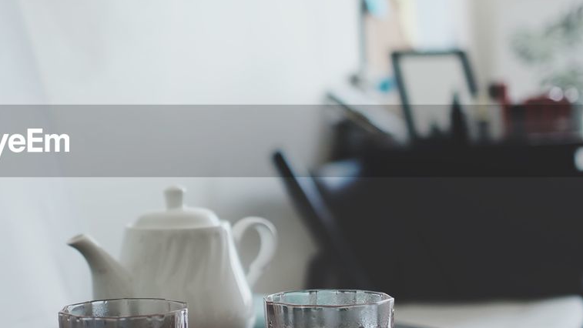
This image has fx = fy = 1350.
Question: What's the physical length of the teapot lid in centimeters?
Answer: 6.5

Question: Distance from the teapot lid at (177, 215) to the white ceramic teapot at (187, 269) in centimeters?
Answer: 4.6

